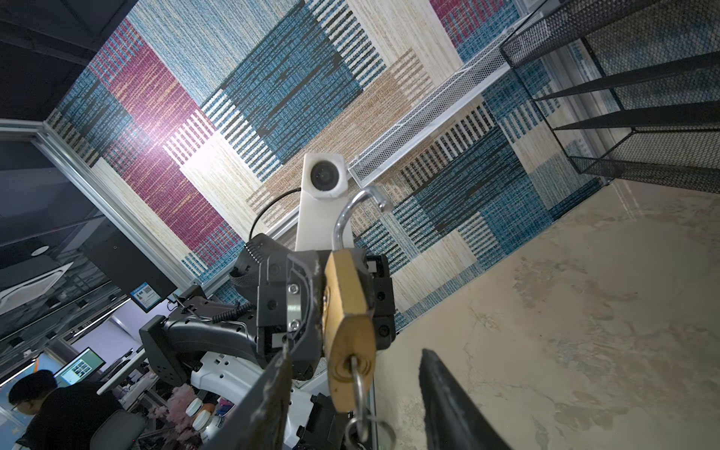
Operator: Is it more than 2 inches from the camera to the key @ (356, 381)?
Robot: Yes
Operator: The spot at pixel (222, 204) vs the padlock @ (351, 311): how much deeper into the scene is the first? Answer in inches. Digits only.
Robot: 22.4
Operator: Depth-wise, which is further back, the spot at pixel (608, 316) or the spot at pixel (513, 243)?
Robot: spot at pixel (513, 243)
